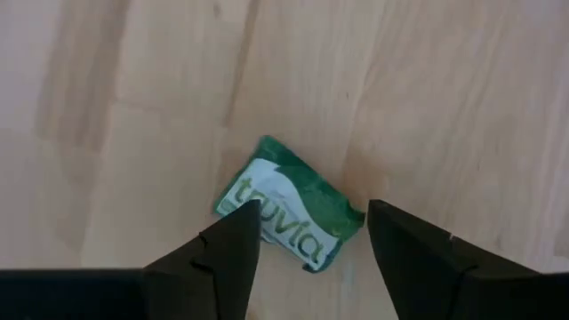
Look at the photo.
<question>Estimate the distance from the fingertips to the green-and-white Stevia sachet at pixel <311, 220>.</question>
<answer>0.7 cm in a straight line.</answer>
